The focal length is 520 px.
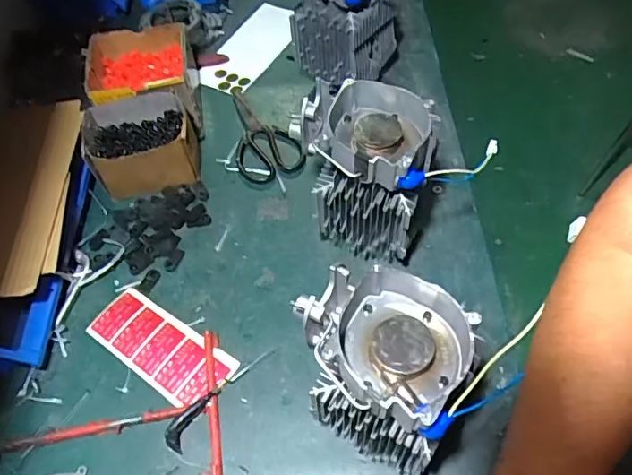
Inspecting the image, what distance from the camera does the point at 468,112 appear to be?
178.9cm

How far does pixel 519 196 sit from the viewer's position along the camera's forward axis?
1.593 m

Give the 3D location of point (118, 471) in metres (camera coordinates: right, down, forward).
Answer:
(-0.217, 0.257, 0.577)

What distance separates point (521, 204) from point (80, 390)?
4.401ft

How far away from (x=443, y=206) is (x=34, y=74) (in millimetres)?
750

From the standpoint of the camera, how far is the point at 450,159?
796mm

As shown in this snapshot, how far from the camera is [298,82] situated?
34.29 inches

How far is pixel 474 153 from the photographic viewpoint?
180.7 cm

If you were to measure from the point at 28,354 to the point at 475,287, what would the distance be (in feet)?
1.799

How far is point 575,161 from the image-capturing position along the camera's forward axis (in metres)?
1.659

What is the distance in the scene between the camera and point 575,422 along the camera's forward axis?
0.302 meters

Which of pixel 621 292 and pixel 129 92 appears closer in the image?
pixel 621 292

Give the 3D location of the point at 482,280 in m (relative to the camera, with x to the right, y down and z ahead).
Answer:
(0.212, 0.056, 0.672)

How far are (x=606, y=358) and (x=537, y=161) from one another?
151.2 centimetres

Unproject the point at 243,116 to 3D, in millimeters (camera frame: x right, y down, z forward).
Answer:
(-116, -194, 838)

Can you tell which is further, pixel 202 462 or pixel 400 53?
pixel 400 53

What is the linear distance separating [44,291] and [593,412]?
60.8cm

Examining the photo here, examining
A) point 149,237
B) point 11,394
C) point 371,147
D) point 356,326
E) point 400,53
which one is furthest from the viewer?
point 400,53

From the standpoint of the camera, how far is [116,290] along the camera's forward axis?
697mm

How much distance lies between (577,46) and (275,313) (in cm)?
187.6

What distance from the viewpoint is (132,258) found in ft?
2.338

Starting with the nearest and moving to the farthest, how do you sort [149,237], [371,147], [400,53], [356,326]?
[356,326] → [371,147] → [149,237] → [400,53]
